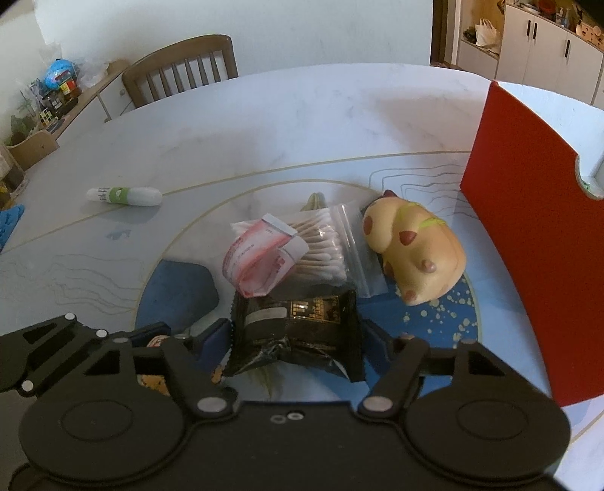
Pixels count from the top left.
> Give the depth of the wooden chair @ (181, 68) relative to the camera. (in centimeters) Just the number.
80.0
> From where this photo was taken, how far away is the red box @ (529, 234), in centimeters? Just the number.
13.2
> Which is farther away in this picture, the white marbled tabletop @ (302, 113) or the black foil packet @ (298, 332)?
white marbled tabletop
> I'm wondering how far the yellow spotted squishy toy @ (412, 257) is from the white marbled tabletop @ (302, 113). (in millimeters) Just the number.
241
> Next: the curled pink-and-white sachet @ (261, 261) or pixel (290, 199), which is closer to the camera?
curled pink-and-white sachet @ (261, 261)
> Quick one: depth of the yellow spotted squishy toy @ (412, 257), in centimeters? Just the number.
13.5
